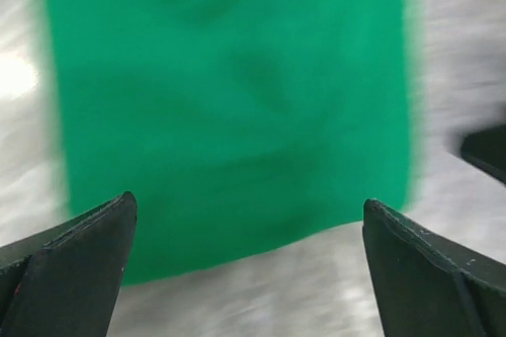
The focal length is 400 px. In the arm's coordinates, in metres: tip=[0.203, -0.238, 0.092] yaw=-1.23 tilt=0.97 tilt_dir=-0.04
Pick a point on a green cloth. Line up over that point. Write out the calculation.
Green cloth: pixel (230, 63)
Spot straight below the gripper: (184, 188)
Offset right in the picture ≈ 0.025 m
Offset up in the picture ≈ 0.072 m
Picture right, in the arm's axes = (cos(yaw), sin(yaw)) = (cos(-1.23), sin(-1.23)) = (0.334, -0.942)
Picture up, in the arm's axes = (-sin(yaw), cos(yaw)) = (0.942, 0.334)
Move = offset right × picture right + offset up × picture up = 0.025 × (0.334, -0.942) + 0.072 × (0.942, 0.334) = (0.076, 0.000) m
Target = tip + move = (0.203, -0.238) + (0.076, 0.000) = (0.279, -0.238) m
Distance to move = √(0.076² + 0.000²) = 0.076 m
Lined up before the move (within 0.02 m)? 0.076 ≥ 0.02, so no
